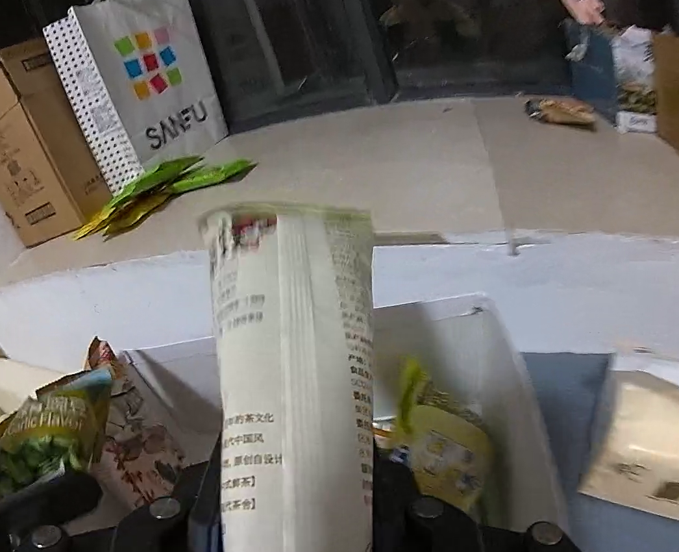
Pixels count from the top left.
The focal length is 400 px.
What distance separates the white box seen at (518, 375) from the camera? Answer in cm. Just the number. 19
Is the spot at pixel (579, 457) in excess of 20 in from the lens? No.
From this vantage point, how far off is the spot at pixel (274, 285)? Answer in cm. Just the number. 10
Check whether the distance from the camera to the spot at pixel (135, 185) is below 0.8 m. Yes.
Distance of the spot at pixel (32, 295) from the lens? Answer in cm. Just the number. 54
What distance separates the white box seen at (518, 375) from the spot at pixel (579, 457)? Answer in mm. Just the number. 135
